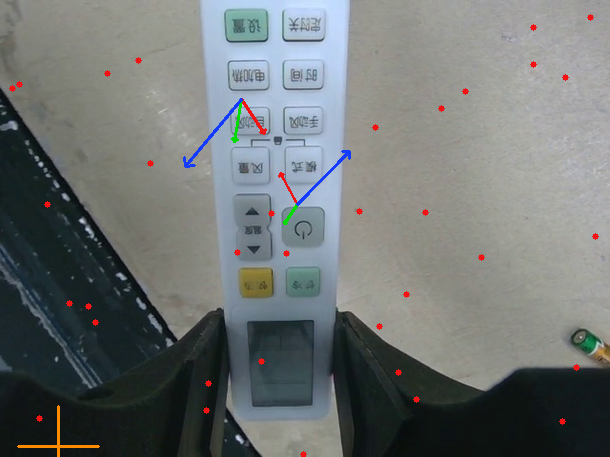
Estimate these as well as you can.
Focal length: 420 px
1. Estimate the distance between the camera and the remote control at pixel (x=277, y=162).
Looks like 4.2 inches.
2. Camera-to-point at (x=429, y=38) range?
About 7.9 inches.
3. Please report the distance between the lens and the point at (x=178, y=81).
Maybe 8.7 inches.
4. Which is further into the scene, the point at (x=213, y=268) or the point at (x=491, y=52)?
Farther: the point at (x=213, y=268)
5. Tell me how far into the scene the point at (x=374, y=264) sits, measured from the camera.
The depth is 8.9 inches.
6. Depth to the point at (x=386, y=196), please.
The point at (x=386, y=196) sits about 8.6 inches away.
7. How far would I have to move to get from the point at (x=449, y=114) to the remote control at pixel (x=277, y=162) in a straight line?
That's roughly 5.2 inches.
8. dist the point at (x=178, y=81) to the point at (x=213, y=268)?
roughly 4.2 inches
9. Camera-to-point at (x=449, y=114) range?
Around 8.1 inches.
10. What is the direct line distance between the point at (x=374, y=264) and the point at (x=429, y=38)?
Just about 4.6 inches.
